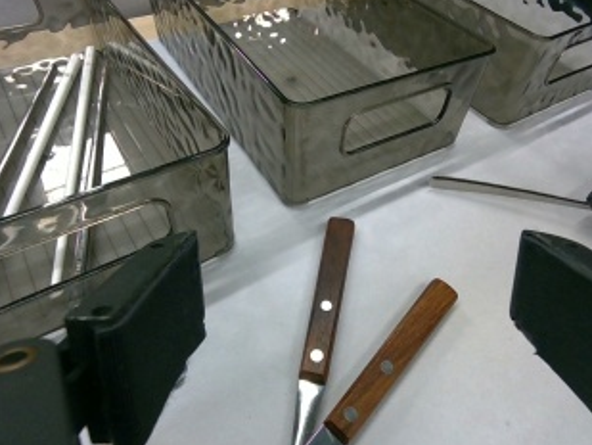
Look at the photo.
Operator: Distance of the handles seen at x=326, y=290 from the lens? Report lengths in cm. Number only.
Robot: 21.5
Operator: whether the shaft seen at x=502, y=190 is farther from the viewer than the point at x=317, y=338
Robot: Yes
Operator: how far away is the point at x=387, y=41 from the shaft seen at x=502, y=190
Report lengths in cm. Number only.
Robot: 15.8
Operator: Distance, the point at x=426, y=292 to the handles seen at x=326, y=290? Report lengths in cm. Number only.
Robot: 5.3
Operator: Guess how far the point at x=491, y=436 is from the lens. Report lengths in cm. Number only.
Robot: 17.8
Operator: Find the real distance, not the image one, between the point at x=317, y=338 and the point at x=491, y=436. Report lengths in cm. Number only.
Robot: 8.9
